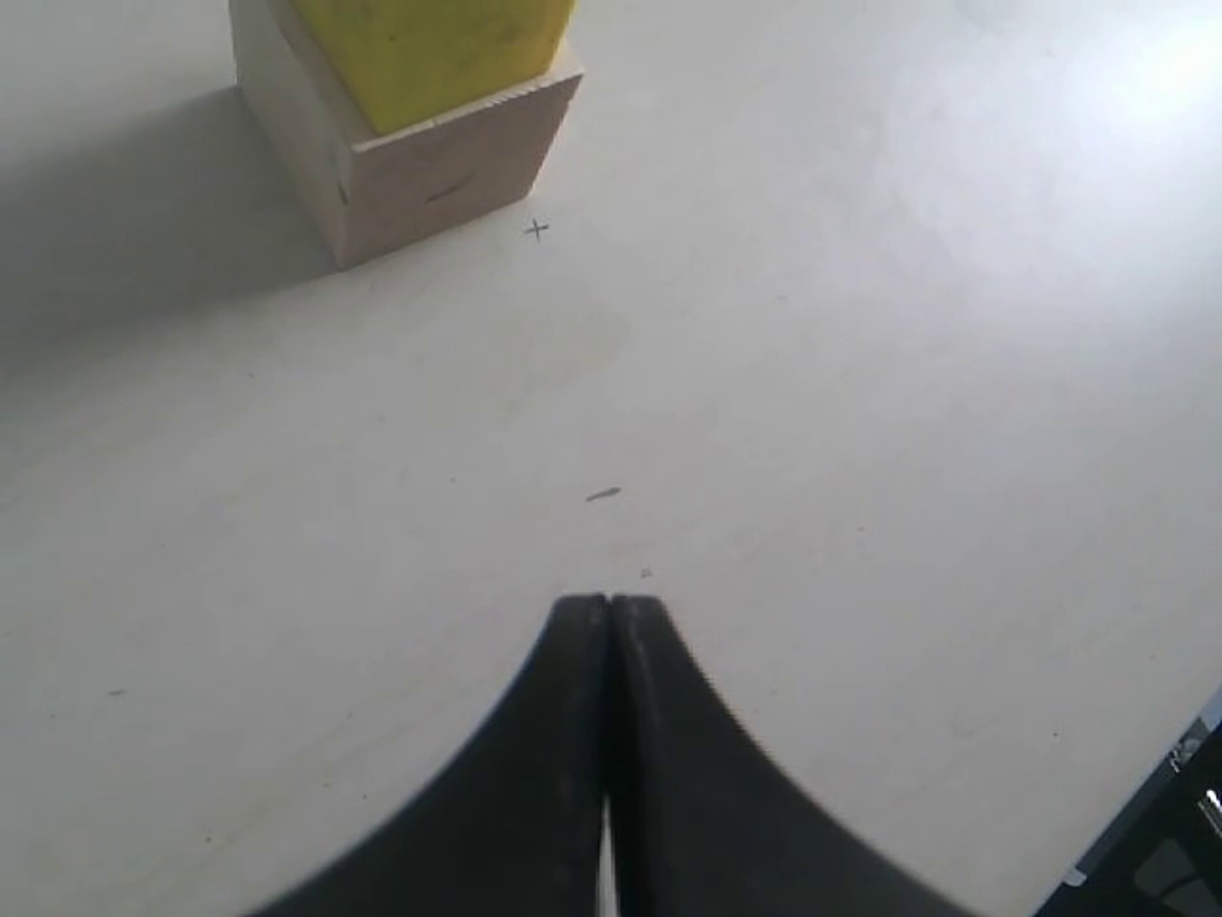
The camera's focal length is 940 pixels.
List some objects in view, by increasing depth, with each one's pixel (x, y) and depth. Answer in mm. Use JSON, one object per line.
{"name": "yellow block", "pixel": [405, 63], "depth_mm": 243}
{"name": "wooden box", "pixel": [367, 193], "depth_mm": 289}

